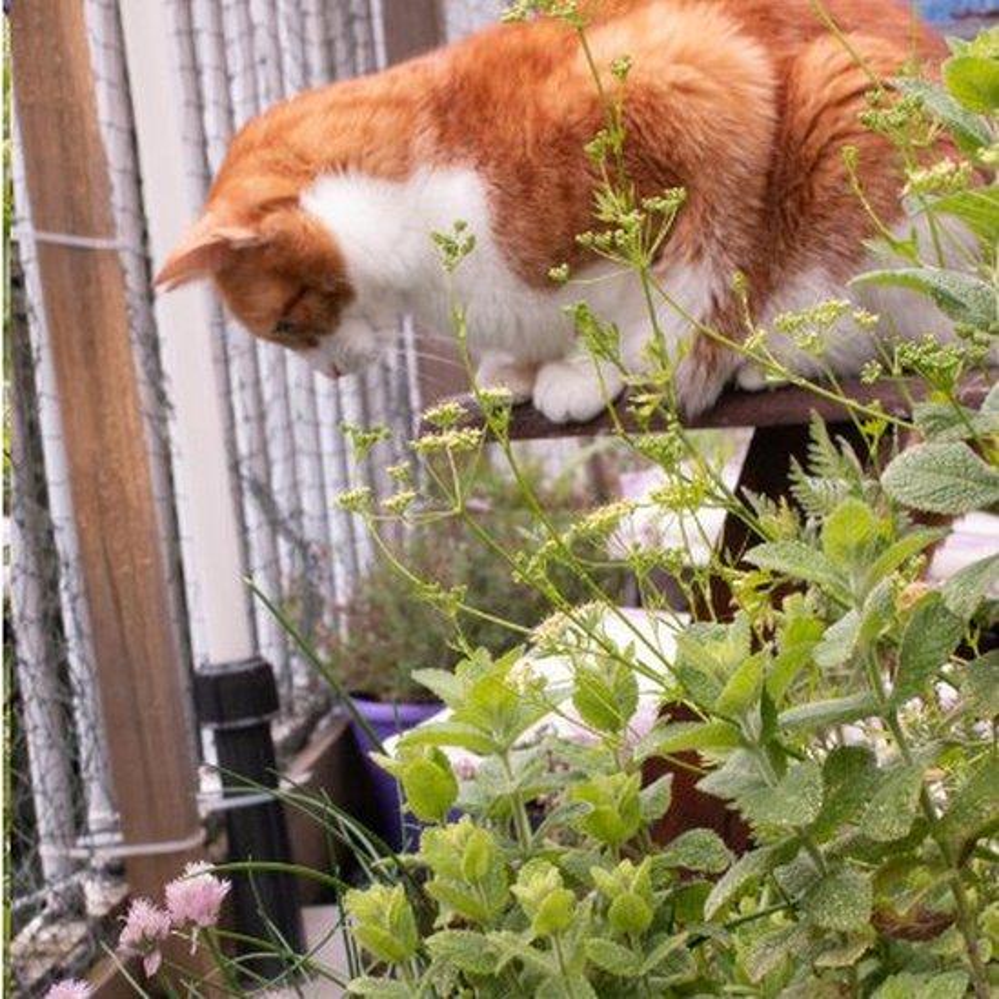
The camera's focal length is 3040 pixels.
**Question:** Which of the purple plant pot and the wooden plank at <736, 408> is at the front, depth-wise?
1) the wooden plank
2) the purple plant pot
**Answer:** 1)

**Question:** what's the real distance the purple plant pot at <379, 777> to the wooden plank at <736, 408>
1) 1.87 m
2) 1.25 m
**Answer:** 2)

